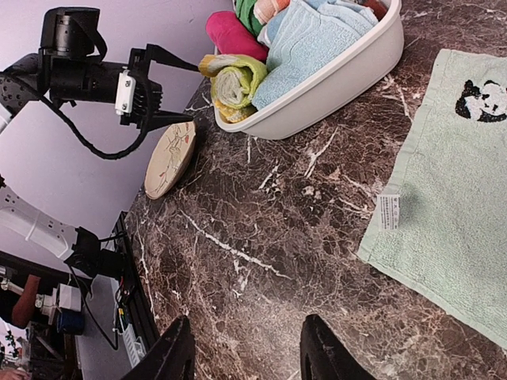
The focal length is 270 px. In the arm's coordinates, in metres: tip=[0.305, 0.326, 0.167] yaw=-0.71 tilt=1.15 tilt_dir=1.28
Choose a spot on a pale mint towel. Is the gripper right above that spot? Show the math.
Pale mint towel: at (446, 252)
Where the gripper would land: (375, 322)
Offset right in the image: about 0.070 m
Offset up in the image: about 0.041 m
Image right, in the arm's axes = (cos(yaw), sin(yaw)) = (cos(-0.71), sin(-0.71)) = (0.758, -0.652)
Image up, in the arm's axes = (-sin(yaw), cos(yaw)) = (0.652, 0.758)
Move = offset right * image right + offset up * image up = 0.070 * (0.758, -0.652) + 0.041 * (0.652, 0.758) = (0.080, -0.015) m
Goal = tip + move = (0.305, 0.326) + (0.080, -0.015) = (0.385, 0.311) m
Length of the move = sqrt(0.080^2 + (-0.015)^2) = 0.081 m
Lined up (within 0.02 m)? 0.081 >= 0.02, so no
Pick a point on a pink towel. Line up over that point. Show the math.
Pink towel: at (227, 33)
Where the gripper would land: (375, 322)
Offset right in the image: about -0.095 m
Offset up in the image: about 0.435 m
Image right, in the arm's axes = (cos(yaw), sin(yaw)) = (cos(-0.71), sin(-0.71)) = (0.758, -0.652)
Image up, in the arm's axes = (-sin(yaw), cos(yaw)) = (0.652, 0.758)
Move = offset right * image right + offset up * image up = -0.095 * (0.758, -0.652) + 0.435 * (0.652, 0.758) = (0.212, 0.392) m
Goal = tip + move = (0.305, 0.326) + (0.212, 0.392) = (0.517, 0.718) m
Length of the move = sqrt(0.212^2 + 0.392^2) = 0.446 m
Already lined up (within 0.02 m)? 0.446 >= 0.02, so no
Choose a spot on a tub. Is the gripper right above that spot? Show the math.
Tub: at (351, 73)
Where the gripper would land: (375, 322)
Offset right in the image: about 0.049 m, after correcting for the viewing angle (in raw pixels, the point is left of the landing spot)
Offset up in the image: about 0.222 m
Image right, in the arm's axes = (cos(yaw), sin(yaw)) = (cos(-0.71), sin(-0.71)) = (0.758, -0.652)
Image up, in the arm's axes = (-sin(yaw), cos(yaw)) = (0.652, 0.758)
Move = offset right * image right + offset up * image up = 0.049 * (0.758, -0.652) + 0.222 * (0.652, 0.758) = (0.182, 0.136) m
Goal = tip + move = (0.305, 0.326) + (0.182, 0.136) = (0.487, 0.462) m
Length of the move = sqrt(0.182^2 + 0.136^2) = 0.227 m
Lined up (within 0.02 m)? 0.227 >= 0.02, so no
